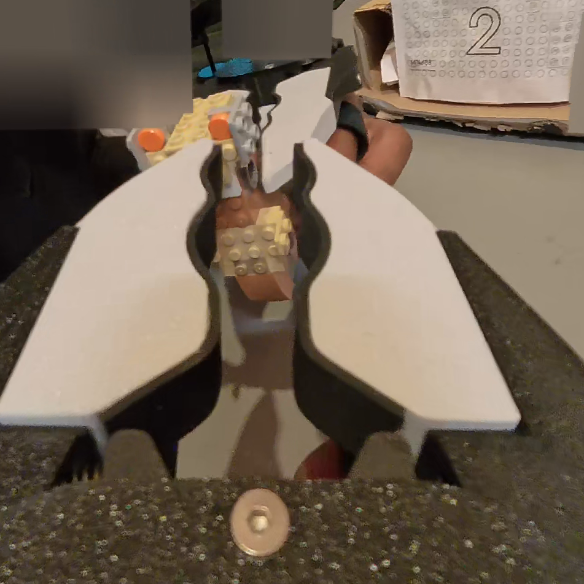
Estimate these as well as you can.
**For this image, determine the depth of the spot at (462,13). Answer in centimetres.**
39.3 centimetres

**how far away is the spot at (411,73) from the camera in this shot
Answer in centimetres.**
45.0 centimetres

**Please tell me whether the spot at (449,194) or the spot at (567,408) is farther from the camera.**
The spot at (449,194)

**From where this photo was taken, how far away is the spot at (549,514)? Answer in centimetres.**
6.3 centimetres

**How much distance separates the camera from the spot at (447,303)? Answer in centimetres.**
8.4 centimetres

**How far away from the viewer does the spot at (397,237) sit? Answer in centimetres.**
9.5 centimetres

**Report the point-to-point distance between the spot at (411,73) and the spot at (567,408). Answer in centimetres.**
44.9 centimetres

